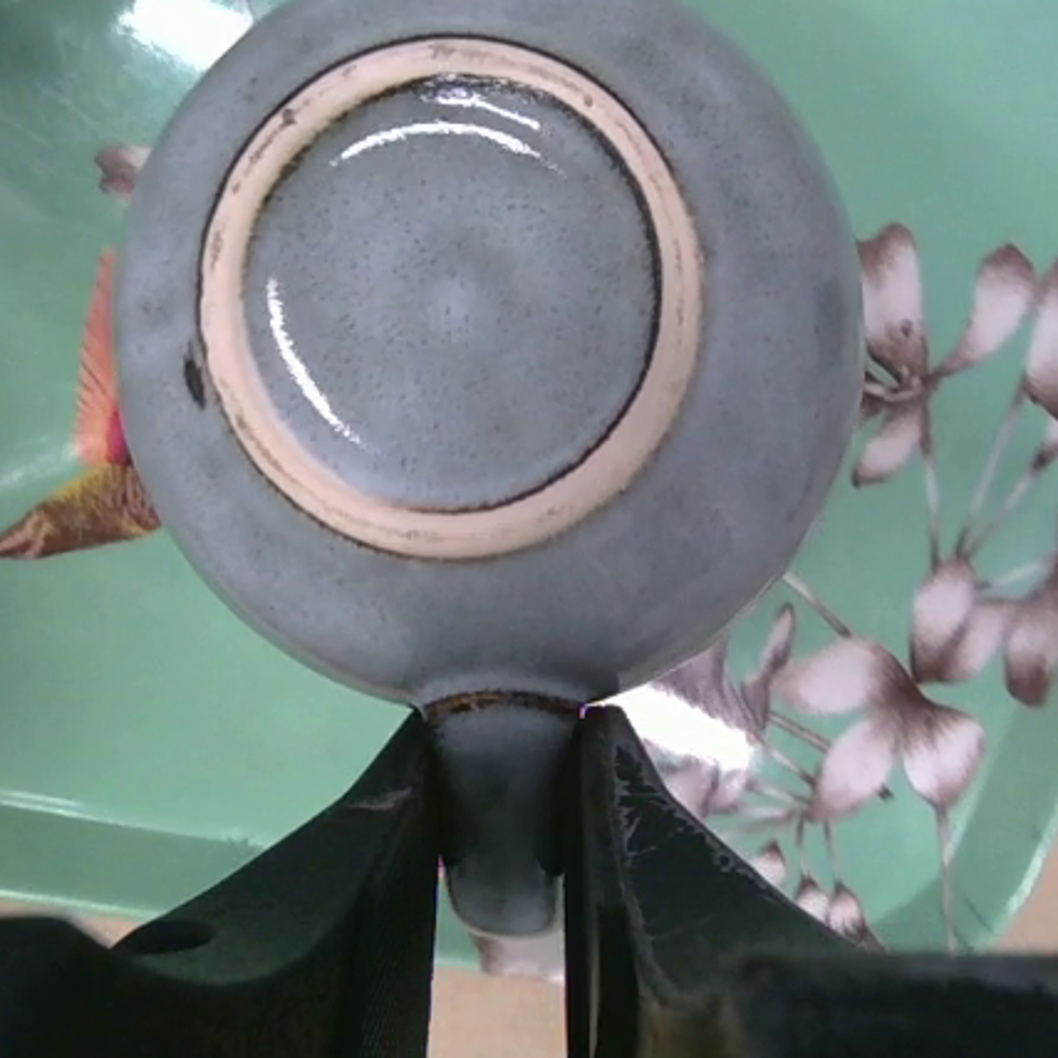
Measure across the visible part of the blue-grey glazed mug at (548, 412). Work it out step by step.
Real span ≈ 8.2 cm
Opposite edges: (256, 28), (715, 631)
Apparent span = √((715 - 256)² + (631 - 28)²) = 758 px
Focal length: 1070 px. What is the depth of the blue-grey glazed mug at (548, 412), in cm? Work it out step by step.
Distance = focal length · real span / apparent span = 1070 · 8.2 / 758 = 11.6 cm
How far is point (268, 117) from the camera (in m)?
0.110
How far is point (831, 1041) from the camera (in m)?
0.032
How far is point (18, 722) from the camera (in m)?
0.217
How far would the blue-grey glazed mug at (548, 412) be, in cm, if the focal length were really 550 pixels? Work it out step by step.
Distance = focal length · real span / apparent span = 550 · 8.2 / 758 = 5.9 cm
